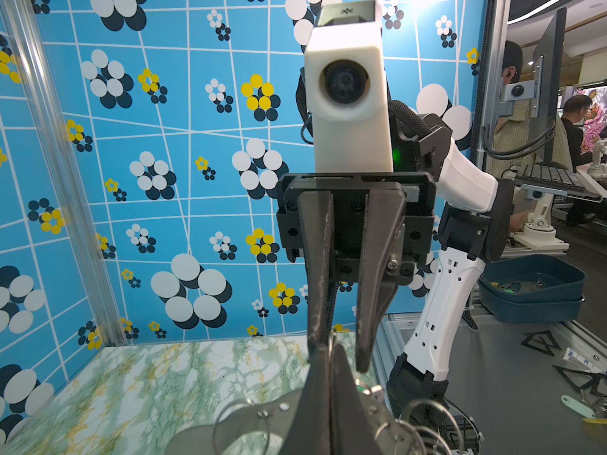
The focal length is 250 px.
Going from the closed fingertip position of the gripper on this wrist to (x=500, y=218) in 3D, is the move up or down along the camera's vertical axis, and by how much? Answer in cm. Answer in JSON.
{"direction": "up", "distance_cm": 5.7}

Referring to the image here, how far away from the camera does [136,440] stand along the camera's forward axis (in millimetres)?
512

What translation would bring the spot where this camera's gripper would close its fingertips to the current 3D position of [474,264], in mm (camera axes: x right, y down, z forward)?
(255, 9, 274)

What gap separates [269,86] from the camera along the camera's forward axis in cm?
58.5

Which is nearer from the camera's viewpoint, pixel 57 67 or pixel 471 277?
pixel 471 277

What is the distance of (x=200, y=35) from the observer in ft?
1.855

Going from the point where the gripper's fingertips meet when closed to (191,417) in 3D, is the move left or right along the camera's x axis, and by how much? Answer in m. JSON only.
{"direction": "left", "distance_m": 0.220}

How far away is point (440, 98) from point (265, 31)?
1.426 feet

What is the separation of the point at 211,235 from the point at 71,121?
0.402 meters

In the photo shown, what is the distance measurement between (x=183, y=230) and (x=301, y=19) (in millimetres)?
562

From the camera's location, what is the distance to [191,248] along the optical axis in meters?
0.718

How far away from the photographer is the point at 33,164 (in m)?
0.647

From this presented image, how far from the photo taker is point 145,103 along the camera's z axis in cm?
62.4

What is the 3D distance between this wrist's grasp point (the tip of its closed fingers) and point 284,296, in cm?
63.8

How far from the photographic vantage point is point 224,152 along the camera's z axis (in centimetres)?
64.6

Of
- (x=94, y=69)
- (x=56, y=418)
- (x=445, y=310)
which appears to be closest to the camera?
(x=445, y=310)

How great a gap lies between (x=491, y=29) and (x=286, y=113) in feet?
1.610

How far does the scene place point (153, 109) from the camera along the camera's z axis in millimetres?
627

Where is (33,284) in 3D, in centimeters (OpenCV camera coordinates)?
(-61.2, 11.9, 65.3)

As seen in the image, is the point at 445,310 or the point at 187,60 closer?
the point at 445,310

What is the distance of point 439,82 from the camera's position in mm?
561

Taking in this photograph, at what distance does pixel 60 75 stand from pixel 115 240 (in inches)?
14.67

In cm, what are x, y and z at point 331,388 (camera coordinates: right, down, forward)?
(0.8, 4.1, 7.2)

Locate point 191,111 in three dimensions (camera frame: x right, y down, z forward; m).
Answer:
(-0.268, -0.264, 0.624)

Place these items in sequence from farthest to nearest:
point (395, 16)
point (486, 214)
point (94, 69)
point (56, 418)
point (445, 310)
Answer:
point (94, 69) > point (56, 418) > point (395, 16) > point (445, 310) > point (486, 214)

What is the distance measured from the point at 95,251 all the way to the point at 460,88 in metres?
1.008
